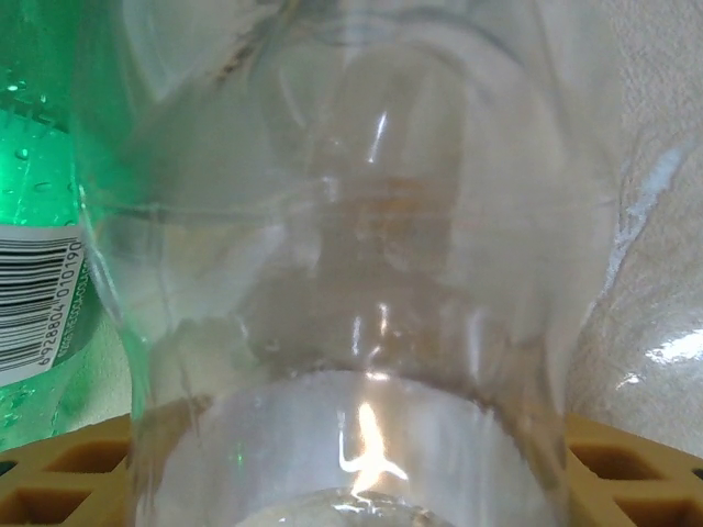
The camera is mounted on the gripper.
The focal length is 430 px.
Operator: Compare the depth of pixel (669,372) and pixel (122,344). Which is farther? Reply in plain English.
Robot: It's pixel (122,344).
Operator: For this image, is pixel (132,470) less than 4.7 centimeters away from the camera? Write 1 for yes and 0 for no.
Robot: 0
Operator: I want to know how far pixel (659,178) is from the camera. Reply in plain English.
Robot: 7.6 centimeters or so.
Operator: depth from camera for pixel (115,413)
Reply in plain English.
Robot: Looks like 12.1 centimeters.
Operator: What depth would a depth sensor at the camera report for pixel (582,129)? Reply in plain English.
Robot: 7.8 centimeters, roughly.
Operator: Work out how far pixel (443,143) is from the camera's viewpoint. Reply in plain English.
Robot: Estimated at 8.0 centimeters.
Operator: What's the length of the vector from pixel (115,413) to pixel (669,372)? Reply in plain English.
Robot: Around 13.5 centimeters, point to point.
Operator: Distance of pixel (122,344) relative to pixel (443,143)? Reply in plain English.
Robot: That's roughly 9.4 centimeters.
